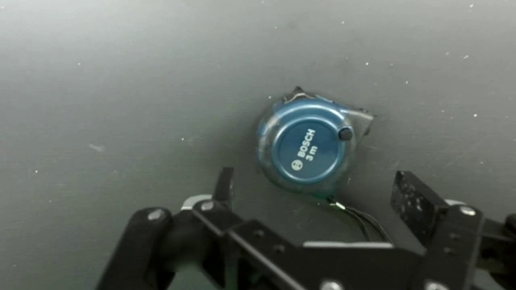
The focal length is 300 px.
[request] What distance is the tape measure from the camera at? A rough figure will do.
[reply] Maybe 17 cm.
[request] For a 4.1 cm opening, is the tape measure narrow enough? (Y/N)
[reply] N.
